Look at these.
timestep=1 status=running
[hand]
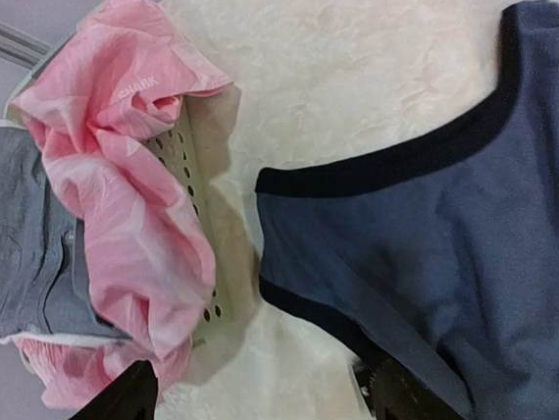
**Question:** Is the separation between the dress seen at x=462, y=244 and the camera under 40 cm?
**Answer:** Yes.

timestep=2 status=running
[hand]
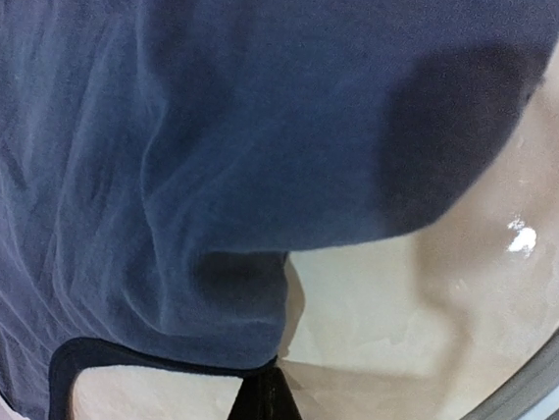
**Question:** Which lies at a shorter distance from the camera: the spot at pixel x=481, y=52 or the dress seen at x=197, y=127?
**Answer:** The spot at pixel x=481, y=52.

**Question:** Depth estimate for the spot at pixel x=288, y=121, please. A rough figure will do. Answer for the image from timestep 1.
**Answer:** 24 cm.

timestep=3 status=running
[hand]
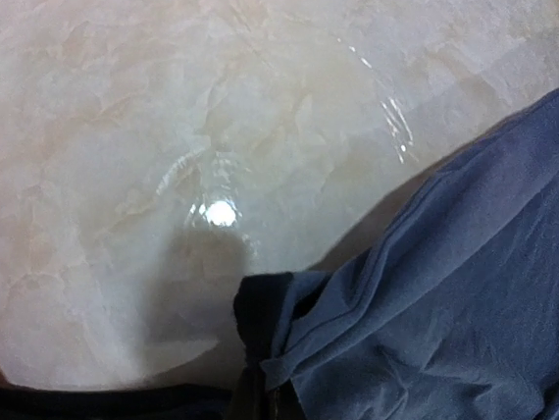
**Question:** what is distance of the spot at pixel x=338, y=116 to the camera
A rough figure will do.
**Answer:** 17 cm.

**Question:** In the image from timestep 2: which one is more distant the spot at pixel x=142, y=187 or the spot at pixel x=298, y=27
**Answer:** The spot at pixel x=142, y=187.

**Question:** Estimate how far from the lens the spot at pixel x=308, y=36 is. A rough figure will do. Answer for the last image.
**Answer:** 17 cm.

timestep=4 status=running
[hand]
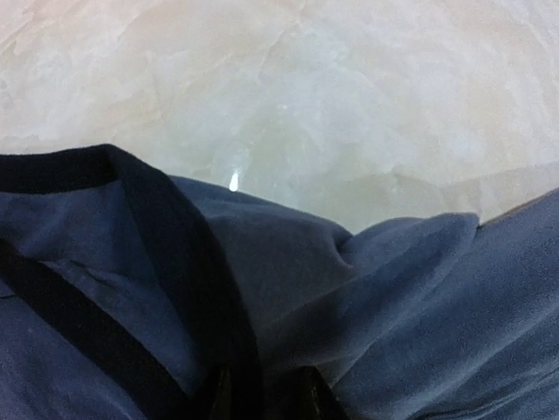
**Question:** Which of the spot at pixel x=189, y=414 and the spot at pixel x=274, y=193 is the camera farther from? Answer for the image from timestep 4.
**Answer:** The spot at pixel x=274, y=193.

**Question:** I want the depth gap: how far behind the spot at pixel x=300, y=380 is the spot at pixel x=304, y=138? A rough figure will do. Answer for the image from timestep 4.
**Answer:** 2 cm.

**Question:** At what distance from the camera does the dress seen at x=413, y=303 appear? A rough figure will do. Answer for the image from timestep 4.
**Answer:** 10 cm.

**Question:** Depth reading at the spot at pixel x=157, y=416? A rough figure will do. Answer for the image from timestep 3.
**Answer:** 13 cm.

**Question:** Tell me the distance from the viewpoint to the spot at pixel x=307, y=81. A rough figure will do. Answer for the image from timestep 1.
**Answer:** 24 cm.

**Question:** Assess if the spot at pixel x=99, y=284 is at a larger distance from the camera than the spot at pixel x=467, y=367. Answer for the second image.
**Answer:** Yes.

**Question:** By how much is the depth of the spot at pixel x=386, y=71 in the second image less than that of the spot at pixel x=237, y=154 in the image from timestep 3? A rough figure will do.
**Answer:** 9 cm.

